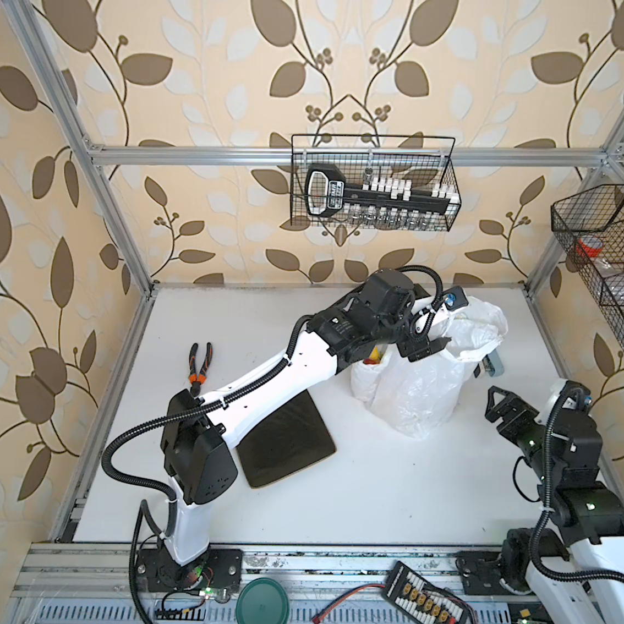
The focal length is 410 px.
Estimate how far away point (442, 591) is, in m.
0.723
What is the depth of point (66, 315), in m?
0.891
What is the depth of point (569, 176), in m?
0.990
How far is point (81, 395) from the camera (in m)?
0.956
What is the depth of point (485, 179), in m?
0.992
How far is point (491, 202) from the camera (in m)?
1.041
